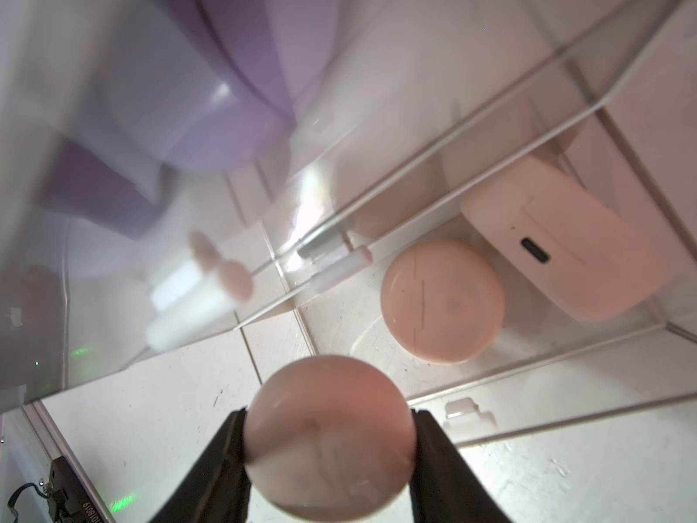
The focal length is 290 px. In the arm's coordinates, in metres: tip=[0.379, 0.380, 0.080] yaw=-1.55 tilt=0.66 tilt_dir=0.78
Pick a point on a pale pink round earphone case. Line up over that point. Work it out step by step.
Pale pink round earphone case: at (329, 444)
Where the gripper would land: (339, 428)
Offset right in the image ≈ 0.006 m, ignoring height (the point only appears left of the landing spot because of the viewpoint)
Offset up in the image ≈ 0.007 m, ignoring height (the point only appears below the landing spot because of the viewpoint)
Image right, in the arm's axes = (cos(yaw), sin(yaw)) = (cos(-1.55), sin(-1.55)) = (0.021, -1.000)
Image up, in the arm's axes = (-sin(yaw), cos(yaw)) = (1.000, 0.021)
Move = offset right × image right + offset up × image up = 0.006 × (0.021, -1.000) + 0.007 × (1.000, 0.021) = (0.007, -0.006) m
New position = tip + move = (0.379, 0.380) + (0.007, -0.006) = (0.386, 0.374) m
Length of the move = √(0.007² + (-0.006)²) = 0.009 m
Already lined up (within 0.02 m)? 0.009 < 0.02, so yes
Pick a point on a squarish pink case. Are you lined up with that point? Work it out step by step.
Squarish pink case: at (563, 244)
Where the gripper would land: (339, 428)
Offset right in the image ≈ 0.061 m
Offset up in the image ≈ 0.056 m
Image right, in the arm's axes = (cos(yaw), sin(yaw)) = (cos(-1.55), sin(-1.55)) = (0.021, -1.000)
Image up, in the arm's axes = (-sin(yaw), cos(yaw)) = (1.000, 0.021)
Move = offset right × image right + offset up × image up = 0.061 × (0.021, -1.000) + 0.056 × (1.000, 0.021) = (0.057, -0.060) m
New position = tip + move = (0.379, 0.380) + (0.057, -0.060) = (0.436, 0.320) m
Length of the move = √(0.057² + (-0.060)²) = 0.083 m
Lined up (within 0.02 m)? 0.083 ≥ 0.02, so no
